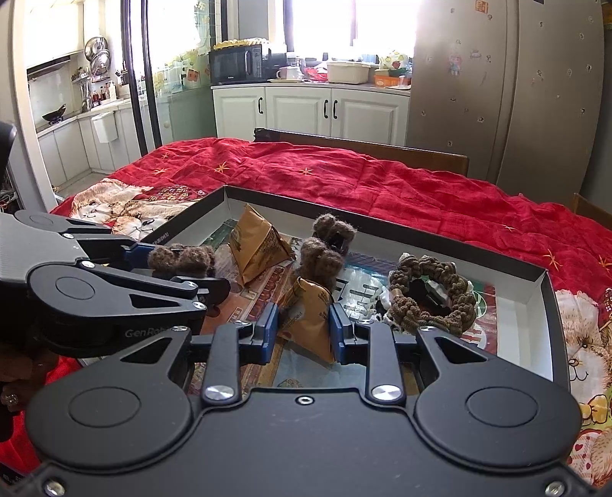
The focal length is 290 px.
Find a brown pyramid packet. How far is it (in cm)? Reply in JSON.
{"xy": [258, 247], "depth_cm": 20.9}
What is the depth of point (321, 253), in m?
0.189
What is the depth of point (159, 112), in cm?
168.7
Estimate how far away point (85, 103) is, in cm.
253.7
